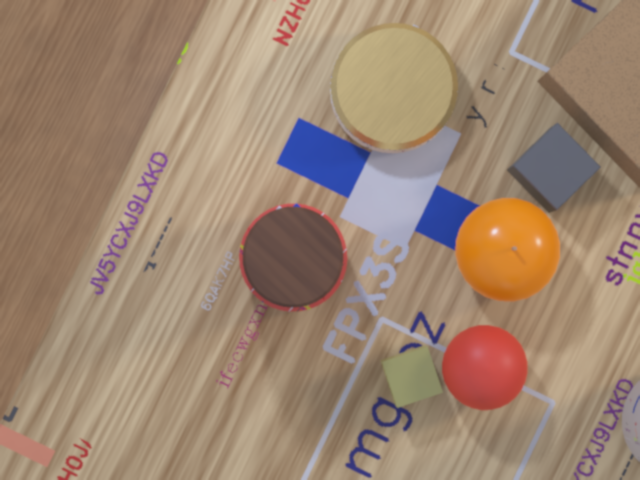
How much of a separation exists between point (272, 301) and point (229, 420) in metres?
0.140

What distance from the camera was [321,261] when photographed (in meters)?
1.073

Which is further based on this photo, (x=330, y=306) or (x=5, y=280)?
(x=5, y=280)

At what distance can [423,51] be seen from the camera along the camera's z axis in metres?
1.152

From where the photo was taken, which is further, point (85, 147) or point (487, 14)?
point (85, 147)

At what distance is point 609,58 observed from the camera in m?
1.136

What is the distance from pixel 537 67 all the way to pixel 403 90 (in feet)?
0.334

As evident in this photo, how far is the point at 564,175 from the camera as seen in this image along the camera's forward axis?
1.144 m

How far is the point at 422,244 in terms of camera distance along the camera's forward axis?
118.4cm

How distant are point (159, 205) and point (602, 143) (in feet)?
0.994

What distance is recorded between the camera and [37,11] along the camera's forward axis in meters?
2.139

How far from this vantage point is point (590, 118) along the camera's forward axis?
1.138 meters

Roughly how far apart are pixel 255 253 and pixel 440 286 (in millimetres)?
166

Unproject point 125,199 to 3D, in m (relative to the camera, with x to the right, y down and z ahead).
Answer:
(-0.133, -0.028, 1.184)

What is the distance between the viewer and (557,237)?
114.2cm

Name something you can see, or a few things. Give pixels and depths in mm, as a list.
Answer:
- jar (293, 257): 1073 mm
- ball (484, 367): 1125 mm

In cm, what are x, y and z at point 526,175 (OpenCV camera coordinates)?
(13.6, -4.3, 114.4)
